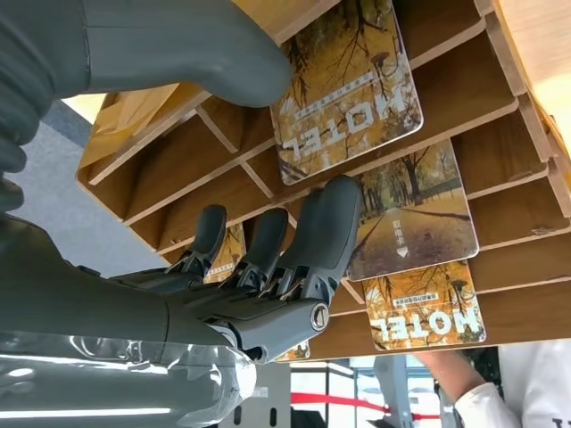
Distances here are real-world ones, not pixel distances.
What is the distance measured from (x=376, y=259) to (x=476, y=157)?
57 mm

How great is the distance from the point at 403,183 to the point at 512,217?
47mm

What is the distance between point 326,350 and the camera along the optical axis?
0.887ft

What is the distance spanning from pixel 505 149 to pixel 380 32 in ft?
0.21

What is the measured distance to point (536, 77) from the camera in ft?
0.79

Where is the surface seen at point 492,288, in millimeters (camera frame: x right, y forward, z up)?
(96, 181, -34)

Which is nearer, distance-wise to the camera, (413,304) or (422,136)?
(422,136)

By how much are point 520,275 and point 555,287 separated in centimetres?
2.4

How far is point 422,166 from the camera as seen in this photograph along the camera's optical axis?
0.16 m

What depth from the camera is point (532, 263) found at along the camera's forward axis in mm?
172

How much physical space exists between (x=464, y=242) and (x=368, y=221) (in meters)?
0.04

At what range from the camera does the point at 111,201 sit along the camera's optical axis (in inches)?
8.66

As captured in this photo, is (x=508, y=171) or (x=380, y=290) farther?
(x=380, y=290)

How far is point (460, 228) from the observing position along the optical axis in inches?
5.86

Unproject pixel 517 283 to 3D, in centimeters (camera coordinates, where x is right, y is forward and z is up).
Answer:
(10.4, 17.4, -3.1)

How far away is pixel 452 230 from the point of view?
15.1cm

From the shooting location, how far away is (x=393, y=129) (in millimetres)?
124

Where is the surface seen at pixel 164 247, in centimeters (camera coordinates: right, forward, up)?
(-7.2, 23.9, -2.0)

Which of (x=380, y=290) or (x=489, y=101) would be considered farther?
(x=380, y=290)

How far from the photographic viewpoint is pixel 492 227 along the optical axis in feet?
0.54

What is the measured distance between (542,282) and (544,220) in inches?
1.31
